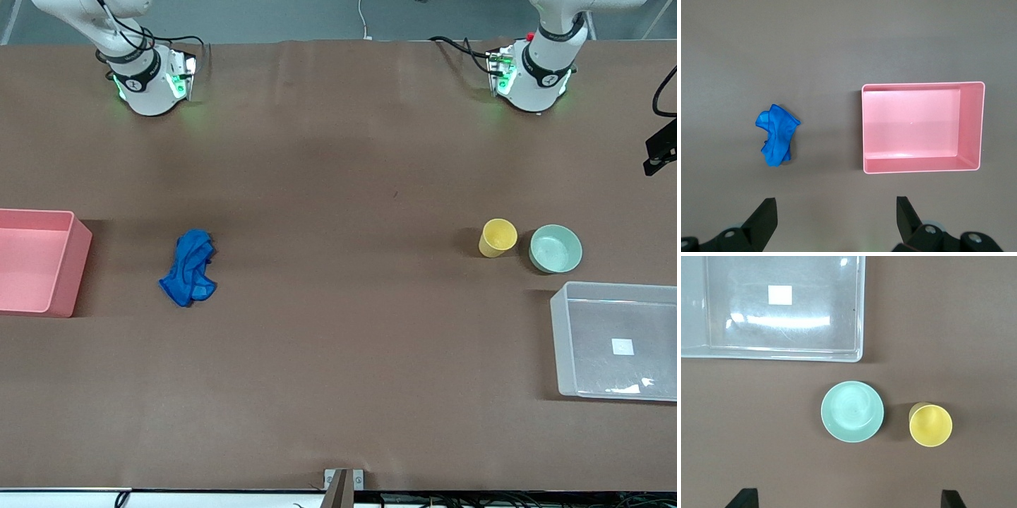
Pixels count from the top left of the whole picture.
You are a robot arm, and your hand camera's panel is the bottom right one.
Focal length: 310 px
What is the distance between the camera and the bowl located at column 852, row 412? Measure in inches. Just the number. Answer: 24.8
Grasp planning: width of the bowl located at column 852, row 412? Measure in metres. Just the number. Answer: 0.126
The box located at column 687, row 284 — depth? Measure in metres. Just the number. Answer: 0.541
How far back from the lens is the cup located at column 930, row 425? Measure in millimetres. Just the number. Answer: 606
